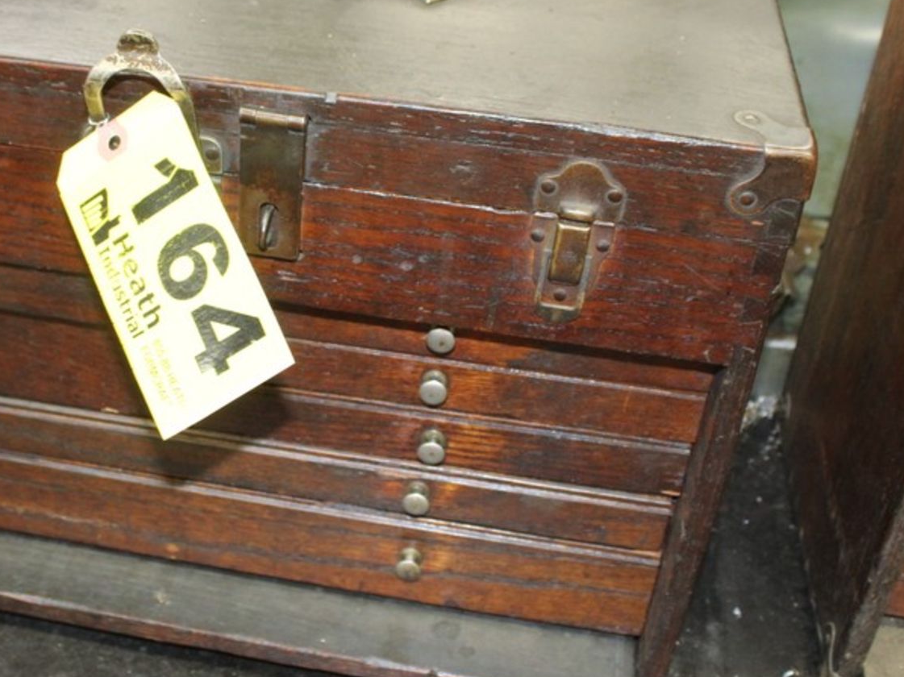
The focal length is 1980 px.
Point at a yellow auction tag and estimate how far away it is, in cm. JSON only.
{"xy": [169, 263], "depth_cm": 80.2}
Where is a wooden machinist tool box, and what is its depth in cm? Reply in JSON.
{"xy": [378, 216], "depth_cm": 79.8}
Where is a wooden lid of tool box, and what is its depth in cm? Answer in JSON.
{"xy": [288, 48], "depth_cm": 81.2}
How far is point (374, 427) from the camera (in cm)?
86.5
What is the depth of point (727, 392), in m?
0.81
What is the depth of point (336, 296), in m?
0.82
